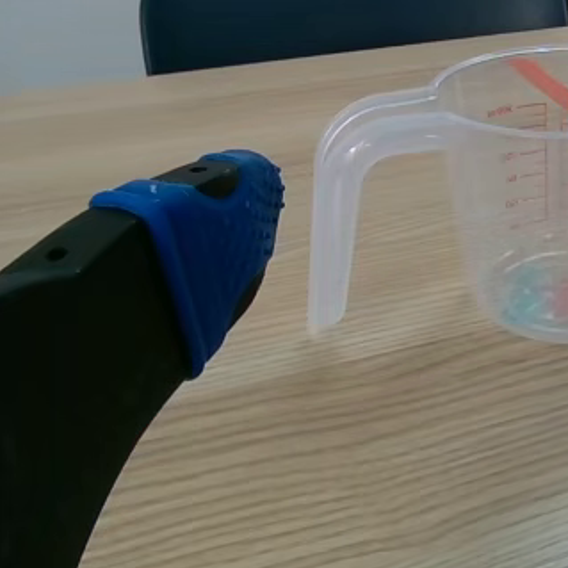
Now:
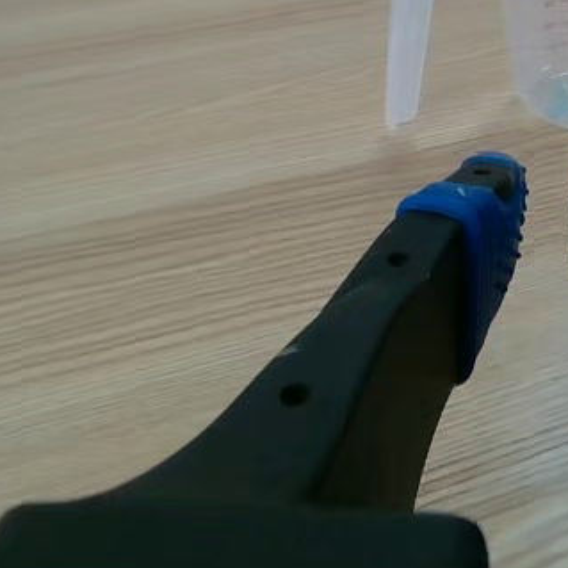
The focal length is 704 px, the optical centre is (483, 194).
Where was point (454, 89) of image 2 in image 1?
[399, 276]
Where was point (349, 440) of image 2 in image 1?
on the gripper
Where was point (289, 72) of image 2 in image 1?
hidden
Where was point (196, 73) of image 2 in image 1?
hidden
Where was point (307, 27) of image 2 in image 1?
hidden
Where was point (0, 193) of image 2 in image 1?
out of view
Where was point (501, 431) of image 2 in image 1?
out of view
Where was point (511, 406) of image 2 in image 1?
out of view
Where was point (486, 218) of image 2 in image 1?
on the gripper
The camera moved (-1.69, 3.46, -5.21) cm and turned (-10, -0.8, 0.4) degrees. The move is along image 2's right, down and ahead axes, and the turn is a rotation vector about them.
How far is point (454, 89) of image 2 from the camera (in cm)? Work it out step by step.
Same point in image 1: (399, 276)
Lens distortion: small
With the camera's turn undone = (399, 276) rotated by (10, 0.8, -0.4) degrees = (410, 153)
Shift in y = 153 − 89 = 64 px
Pixels from centre = 153 − 194 = -41 px
Depth = (focal length × move down − pixels from centre × move ahead) / shift = (704 × 3.46 − (-41) × (-5.21)) / 64 = (2435.84 − 213.61) / 64 = 2222.23 / 64 = 34.7 cm
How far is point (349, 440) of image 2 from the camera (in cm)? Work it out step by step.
Same point in image 1: it moves with the camera, so can't triangulate
Depth by eye ≈ 7.3 cm
